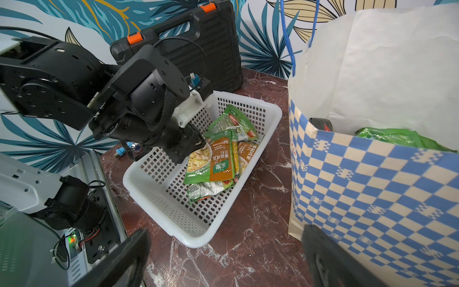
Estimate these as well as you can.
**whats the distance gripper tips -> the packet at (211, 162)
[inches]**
13.0in.

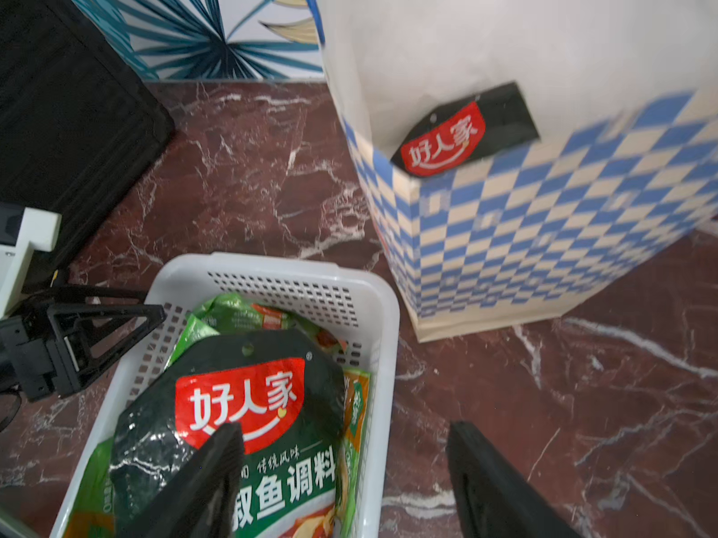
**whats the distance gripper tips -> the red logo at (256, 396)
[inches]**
6.3in.

